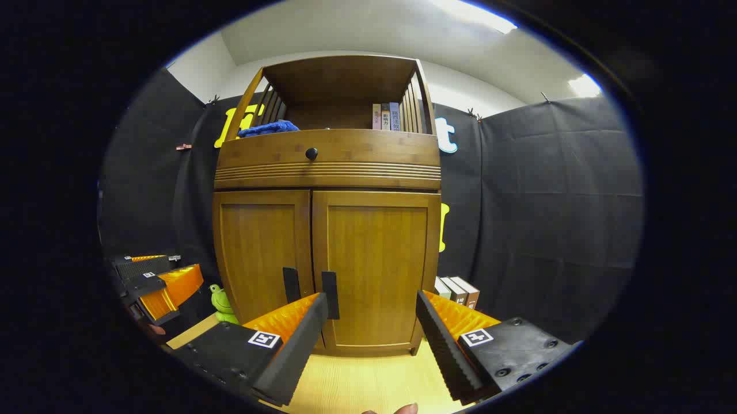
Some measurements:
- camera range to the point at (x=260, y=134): 349 millimeters
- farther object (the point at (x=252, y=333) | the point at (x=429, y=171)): the point at (x=429, y=171)
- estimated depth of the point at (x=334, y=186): 367 millimeters
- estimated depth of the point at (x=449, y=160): 976 millimeters
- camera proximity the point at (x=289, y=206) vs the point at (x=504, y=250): the point at (x=289, y=206)
